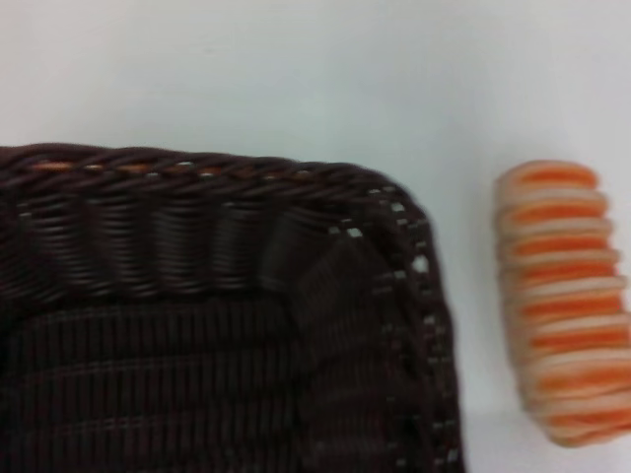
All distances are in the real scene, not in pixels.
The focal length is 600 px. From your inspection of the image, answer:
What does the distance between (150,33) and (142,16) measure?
0.01 metres

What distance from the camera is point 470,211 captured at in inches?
14.96

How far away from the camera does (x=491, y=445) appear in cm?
35.4

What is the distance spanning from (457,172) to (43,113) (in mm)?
256

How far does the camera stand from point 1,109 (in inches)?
13.94

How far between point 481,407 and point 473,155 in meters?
0.16

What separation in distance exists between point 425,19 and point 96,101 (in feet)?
0.72

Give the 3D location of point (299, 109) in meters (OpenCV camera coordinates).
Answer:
(-0.015, -0.081, 0.380)

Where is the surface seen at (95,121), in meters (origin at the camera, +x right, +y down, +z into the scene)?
(-0.136, -0.070, 0.361)

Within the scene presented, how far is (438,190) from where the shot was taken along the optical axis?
1.246 feet

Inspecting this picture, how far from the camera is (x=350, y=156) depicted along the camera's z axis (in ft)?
1.24

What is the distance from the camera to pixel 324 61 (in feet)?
1.28

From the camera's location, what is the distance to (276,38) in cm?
38.8

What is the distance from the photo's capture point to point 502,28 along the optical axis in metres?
0.41

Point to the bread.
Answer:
[566,296]
